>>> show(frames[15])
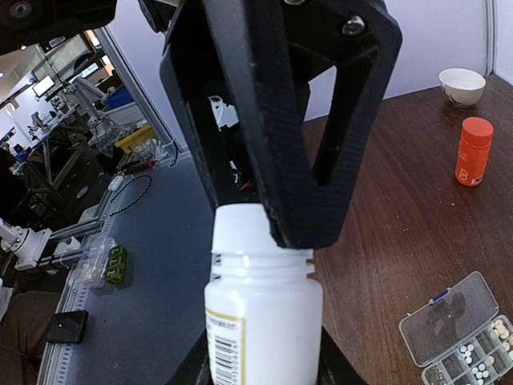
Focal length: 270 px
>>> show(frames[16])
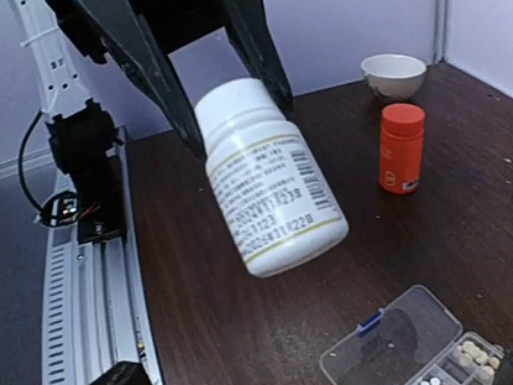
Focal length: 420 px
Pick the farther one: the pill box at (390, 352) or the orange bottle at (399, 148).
orange bottle
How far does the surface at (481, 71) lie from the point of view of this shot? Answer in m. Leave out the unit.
0.781
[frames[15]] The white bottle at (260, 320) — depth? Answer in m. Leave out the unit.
0.059
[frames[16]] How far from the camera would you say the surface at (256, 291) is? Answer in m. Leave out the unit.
0.434
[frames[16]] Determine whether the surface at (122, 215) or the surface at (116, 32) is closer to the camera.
surface at (116, 32)
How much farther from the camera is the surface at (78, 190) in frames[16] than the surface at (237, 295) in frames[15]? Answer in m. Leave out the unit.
0.498
